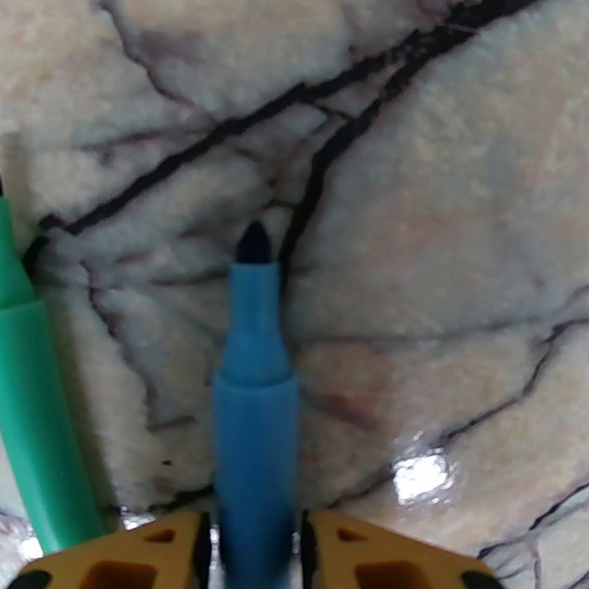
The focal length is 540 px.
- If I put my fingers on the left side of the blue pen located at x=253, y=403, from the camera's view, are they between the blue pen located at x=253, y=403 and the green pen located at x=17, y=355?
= yes
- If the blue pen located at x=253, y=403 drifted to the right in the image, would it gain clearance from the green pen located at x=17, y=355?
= yes
